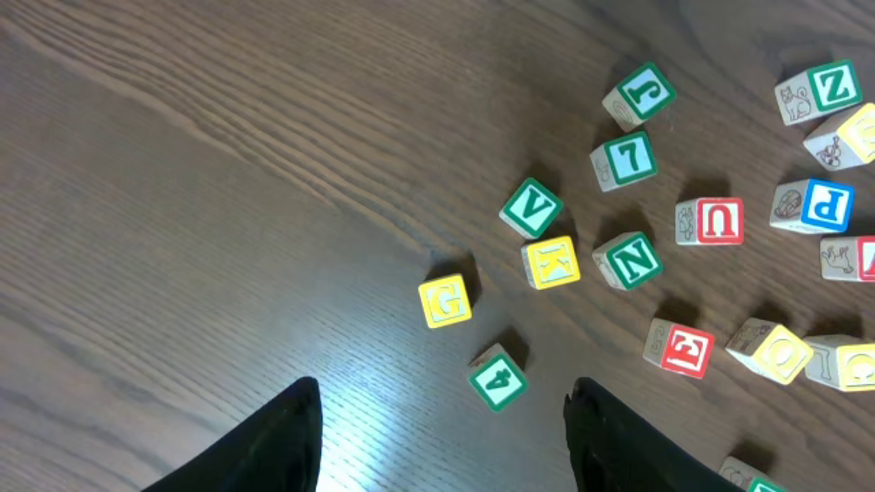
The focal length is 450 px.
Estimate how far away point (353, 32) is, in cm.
33.2
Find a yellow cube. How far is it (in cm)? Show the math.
Pixel: (442, 291)
Opposite edges: (439, 279), (451, 323)
Size in pixels = sqrt((451 - 439)^2 + (323 - 279)^2) = 46 px
Real size: about 3.0 cm
Distance = focal length * real size / size in pixels = 450 * 3.0 / 46 = 29.3 cm
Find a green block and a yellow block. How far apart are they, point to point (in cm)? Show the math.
Green block: pixel (533, 207), depth: about 29.4 cm
Yellow block: pixel (782, 356), depth: about 28.6 cm
Gap in the image plane: about 18.8 cm
Depth gap = 29.4 - 28.6 = 0.8 cm
Distance = sqrt(gap in the image plane^2 + depth gap^2) = sqrt(18.8^2 + 0.8^2) = 18.8 cm
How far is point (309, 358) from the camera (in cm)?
32.9
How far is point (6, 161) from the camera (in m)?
0.34
